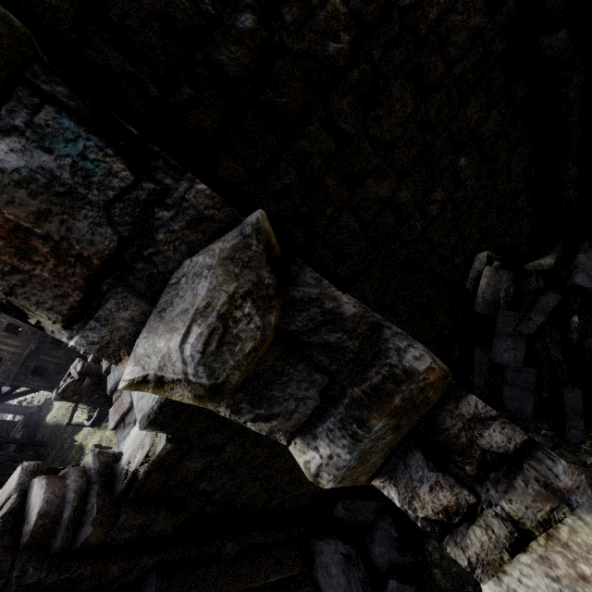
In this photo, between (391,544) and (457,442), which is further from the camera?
(391,544)

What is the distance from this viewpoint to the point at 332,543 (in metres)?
5.90

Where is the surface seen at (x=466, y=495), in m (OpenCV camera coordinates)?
(0.88, 1.03, 1.53)

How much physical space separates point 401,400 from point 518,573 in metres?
1.04

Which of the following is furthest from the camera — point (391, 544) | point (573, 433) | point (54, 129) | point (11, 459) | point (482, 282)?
point (11, 459)

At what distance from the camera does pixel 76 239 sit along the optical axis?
0.96 m

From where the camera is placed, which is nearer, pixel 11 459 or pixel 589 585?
pixel 589 585

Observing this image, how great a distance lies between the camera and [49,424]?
85.0ft

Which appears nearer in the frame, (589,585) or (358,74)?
(589,585)

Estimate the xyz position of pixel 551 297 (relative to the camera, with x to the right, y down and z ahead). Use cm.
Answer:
(474, 3, 548)

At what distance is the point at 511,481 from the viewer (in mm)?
1476

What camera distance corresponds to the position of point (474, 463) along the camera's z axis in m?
1.53

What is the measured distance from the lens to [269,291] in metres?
1.05

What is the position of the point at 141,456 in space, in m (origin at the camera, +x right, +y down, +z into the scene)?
(-1.85, 1.92, 3.54)

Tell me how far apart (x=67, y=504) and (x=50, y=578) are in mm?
645

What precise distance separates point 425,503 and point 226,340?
1.48 meters

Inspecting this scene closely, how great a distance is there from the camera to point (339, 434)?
1.33m

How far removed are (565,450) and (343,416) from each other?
20.0ft

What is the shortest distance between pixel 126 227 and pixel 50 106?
1.25ft

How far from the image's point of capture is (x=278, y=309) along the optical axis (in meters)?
1.04

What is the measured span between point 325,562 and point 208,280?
7.27m

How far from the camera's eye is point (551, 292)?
5488 mm

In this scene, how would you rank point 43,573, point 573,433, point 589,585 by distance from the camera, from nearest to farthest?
point 589,585 < point 43,573 < point 573,433
